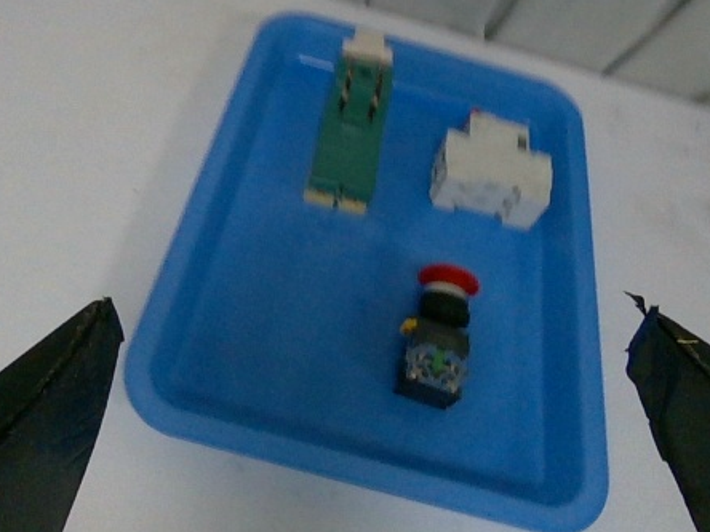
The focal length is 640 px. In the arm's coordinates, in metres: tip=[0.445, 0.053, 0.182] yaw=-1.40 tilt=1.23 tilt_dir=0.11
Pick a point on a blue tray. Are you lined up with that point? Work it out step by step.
Blue tray: pixel (280, 419)
Spot straight below the gripper: below the image
Offset right in the image ≈ 0.024 m
Offset up in the image ≈ 0.073 m
Image right, in the arm's axes = (cos(yaw), sin(yaw)) = (cos(-1.40), sin(-1.40)) = (0.170, -0.985)
Image up, in the arm's axes = (-sin(yaw), cos(yaw)) = (0.985, 0.170)
Move = offset right × image right + offset up × image up = 0.024 × (0.170, -0.985) + 0.073 × (0.985, 0.170) = (0.076, -0.011) m
Target = tip + move = (0.445, 0.053) + (0.076, -0.011) = (0.521, 0.042) m
Distance to move = √(0.076² + (-0.011)²) = 0.077 m
Lined up (within 0.02 m)? 0.077 ≥ 0.02, so no
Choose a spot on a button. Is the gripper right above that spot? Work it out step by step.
Button: pixel (440, 337)
Spot straight below the gripper: below the image
Offset right in the image ≈ 0.106 m
Offset up in the image ≈ 0.111 m
Image right, in the arm's axes = (cos(yaw), sin(yaw)) = (cos(-1.40), sin(-1.40)) = (0.170, -0.985)
Image up, in the arm's axes = (-sin(yaw), cos(yaw)) = (0.985, 0.170)
Move = offset right × image right + offset up × image up = 0.106 × (0.170, -0.985) + 0.111 × (0.985, 0.170) = (0.127, -0.086) m
Target = tip + move = (0.445, 0.053) + (0.127, -0.086) = (0.572, -0.033) m
Distance to move = √(0.127² + (-0.086)²) = 0.153 m
Lined up (within 0.02 m)? 0.153 ≥ 0.02, so no
